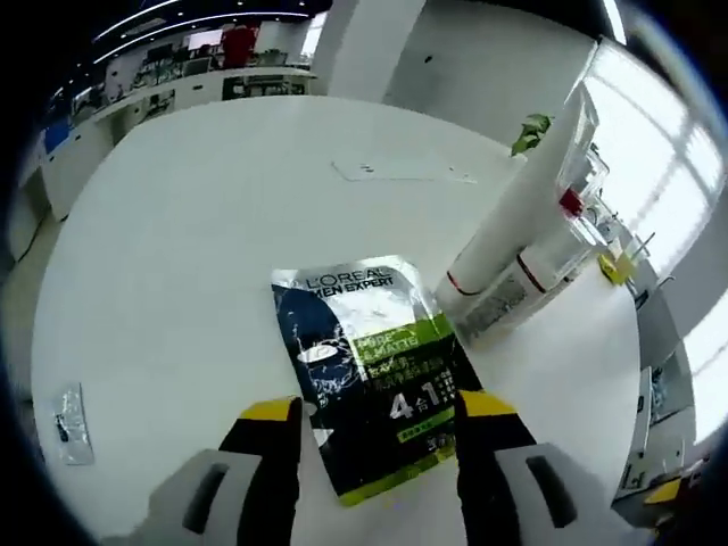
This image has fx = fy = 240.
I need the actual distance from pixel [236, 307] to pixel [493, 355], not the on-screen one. Roughly 0.202 m.
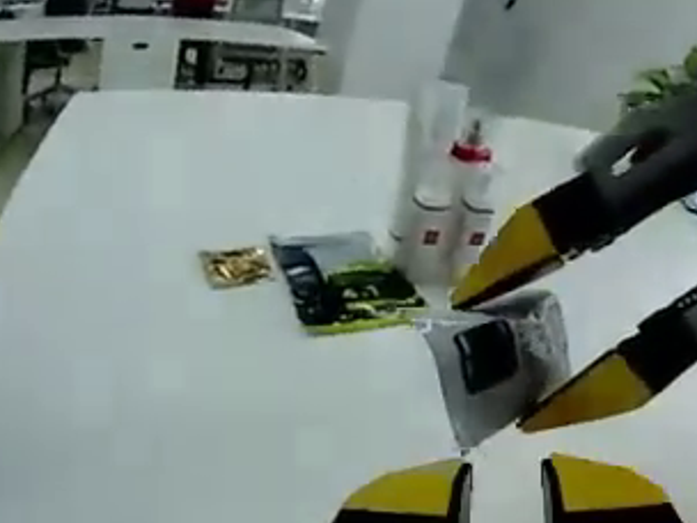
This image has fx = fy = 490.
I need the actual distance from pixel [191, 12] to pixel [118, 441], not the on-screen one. Roughly 4.071 m.
